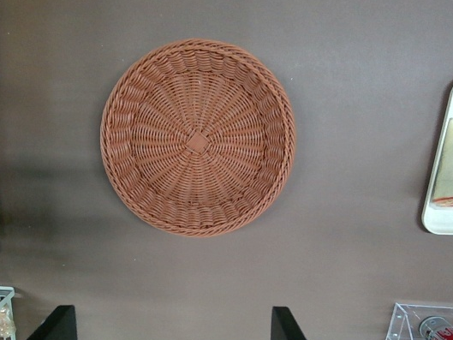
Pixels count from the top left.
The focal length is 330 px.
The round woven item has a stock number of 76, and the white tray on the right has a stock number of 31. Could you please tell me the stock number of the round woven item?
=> Stock number 76.
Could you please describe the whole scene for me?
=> A round, reddish-brown woven basket or tray lies empty on a plain grey surface, seen from above. Parts of other items show at the edges, including a white tray on the right and clear containers in the lower corners. Two dark gripper fingers reach in from the bottom.
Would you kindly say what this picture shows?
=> It shows an overhead view of a grey surface with a round woven item on it, a few partly visible containers at the edges, and two black gripper fingers at the bottom.
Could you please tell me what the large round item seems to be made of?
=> It seems to be made of woven wicker or a similar wicker-like material.
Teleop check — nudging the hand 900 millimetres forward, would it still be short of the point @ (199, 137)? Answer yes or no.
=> no
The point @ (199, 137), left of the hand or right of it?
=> That's right.
